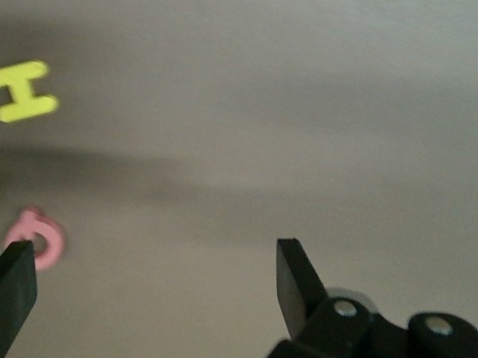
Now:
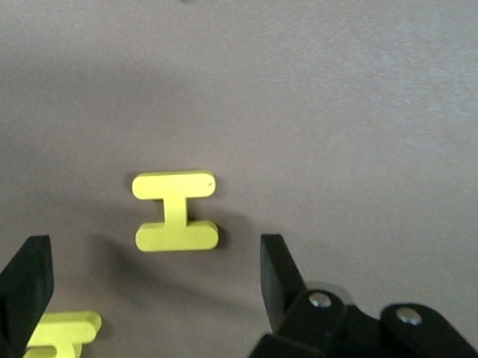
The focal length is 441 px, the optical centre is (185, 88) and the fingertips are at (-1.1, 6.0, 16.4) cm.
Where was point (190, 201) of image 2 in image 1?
[30, 81]
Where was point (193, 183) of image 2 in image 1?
[29, 69]
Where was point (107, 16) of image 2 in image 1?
out of view
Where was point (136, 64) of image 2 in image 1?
out of view
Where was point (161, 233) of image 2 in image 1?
[14, 108]
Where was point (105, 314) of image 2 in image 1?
out of view
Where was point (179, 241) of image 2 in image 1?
[29, 110]
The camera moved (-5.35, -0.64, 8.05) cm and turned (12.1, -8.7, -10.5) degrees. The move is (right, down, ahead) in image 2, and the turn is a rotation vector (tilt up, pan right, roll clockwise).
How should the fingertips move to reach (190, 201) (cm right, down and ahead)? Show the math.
Same point in image 1: (30, 81)
Lens distortion: small
With the camera's turn undone = (30, 81) rotated by (-12.1, 8.7, 10.5) degrees = (96, 152)
Parallax in x = 96 − 190 = -94 px
Pixels from centre = 96 − 185 = -89 px
Depth = (focal length × move right − pixels from centre × move ahead) ÷ parallax = (441 × (-5.35) − (-89) × 8.05) ÷ (-94) = (-2359.35 − (-716.45)) ÷ (-94) = -1642.9 ÷ (-94) = 17.5 cm
Right of the camera = (x − centre x) × depth ÷ focal length = (190 − 185) × 17.5 ÷ 441 = 0.2 cm
Down from the camera = (y − centre y) × depth ÷ focal length = (201 − 88) × 17.5 ÷ 441 = 4.5 cm
Offset = (right, down, depth) − fingertips = (0.2, 4.5, 17.5) − (-1.1, 6.0, 16.4) = (1.3, -1.5, 1.1) cm
If I closed now, would that point be between the fingertips? maybe
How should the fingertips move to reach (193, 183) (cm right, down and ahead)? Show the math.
Same point in image 1: (29, 69)
Lens distortion: small
With the camera's turn undone = (29, 69) rotated by (-12.1, 8.7, 10.5) degrees = (97, 140)
Parallax in x = 97 − 193 = -96 px
Pixels from centre = 97 − 185 = -88 px
Depth = (focal length × move right − pixels from centre × move ahead) ÷ parallax = (441 × (-5.35) − (-88) × 8.05) ÷ (-96) = (-2359.35 − (-708.4)) ÷ (-96) = -1650.95 ÷ (-96) = 17.2 cm
Right of the camera = (x − centre x) × depth ÷ focal length = (193 − 185) × 17.2 ÷ 441 = 0.3 cm
Down from the camera = (y − centre y) × depth ÷ focal length = (183 − 88) × 17.2 ÷ 441 = 3.7 cm
Offset = (right, down, depth) − fingertips = (0.3, 3.7, 17.2) − (-1.1, 6.0, 16.4) = (1.4, -2.3, 0.8) cm
If I closed now, would that point be between the fingertips? no
